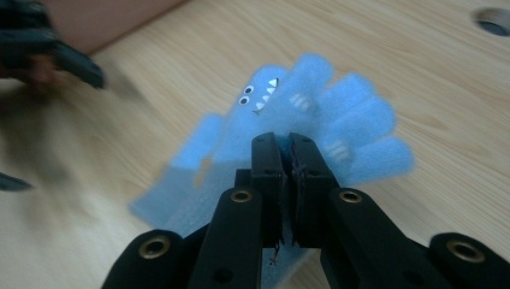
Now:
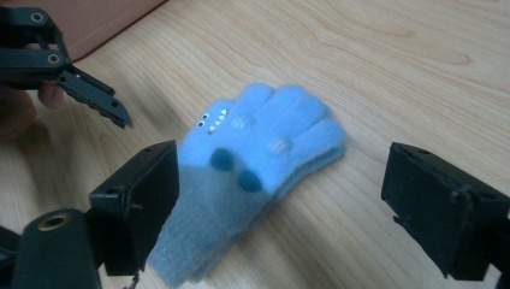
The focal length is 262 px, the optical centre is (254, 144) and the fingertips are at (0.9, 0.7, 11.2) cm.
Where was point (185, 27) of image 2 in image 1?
[170, 46]
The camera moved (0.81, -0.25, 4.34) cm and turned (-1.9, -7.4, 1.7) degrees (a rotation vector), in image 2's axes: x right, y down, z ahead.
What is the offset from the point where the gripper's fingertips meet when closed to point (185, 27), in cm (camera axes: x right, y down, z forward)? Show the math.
Match in image 1: (170, 46)
Lens distortion: small
Corrected for the turn = (170, 46) rotated by (1.9, 7.4, -1.7) degrees = (202, 41)
Disparity in x = 202 - 185 = 17 px
Pixels from centre = 202 - 254 = -52 px
Depth = (focal length * move right - pixels from centre * move ahead) / disparity = (262 * 0.81 - (-52) * 4.34) / 17 = (212.22 - (-225.68)) / 17 = 437.9 / 17 = 25.8 cm
Right of the camera = (x - centre x) * depth / focal length = (185 - 254) * 25.8 / 262 = -6.8 cm
Down from the camera = (y - centre y) * depth / focal length = (27 - 144) * 25.8 / 262 = -11.5 cm
From the fingertips = (right, down, depth) - fingertips = (-6.8, -11.5, 25.8) - (0.9, 0.7, 11.2) = (-7.7, -12.2, 14.6) cm
Would the fingertips close on that exact spot? no
